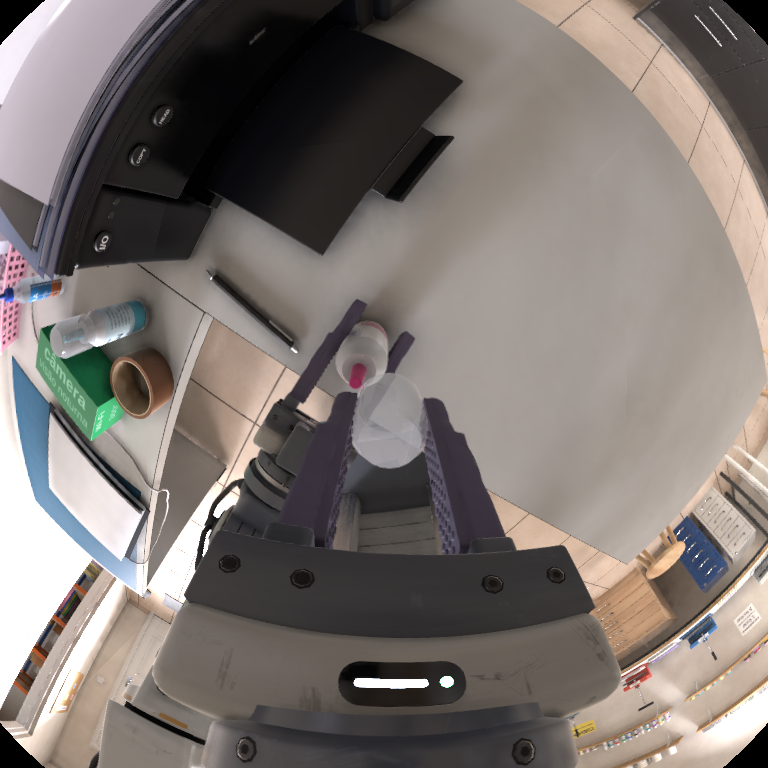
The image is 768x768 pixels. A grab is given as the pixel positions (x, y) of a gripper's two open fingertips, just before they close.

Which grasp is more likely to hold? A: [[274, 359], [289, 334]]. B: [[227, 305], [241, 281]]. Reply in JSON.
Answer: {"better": "B", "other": "off_balance"}

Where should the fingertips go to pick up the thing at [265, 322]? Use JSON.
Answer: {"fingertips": [[247, 336], [271, 294]]}

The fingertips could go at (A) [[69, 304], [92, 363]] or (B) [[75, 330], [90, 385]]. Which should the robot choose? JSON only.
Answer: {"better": "A", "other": "finger_hits_object"}

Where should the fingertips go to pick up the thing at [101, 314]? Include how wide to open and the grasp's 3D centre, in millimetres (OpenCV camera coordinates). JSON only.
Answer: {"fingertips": [[74, 304], [86, 361]], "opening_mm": 58, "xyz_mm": [-298, -50, 195]}

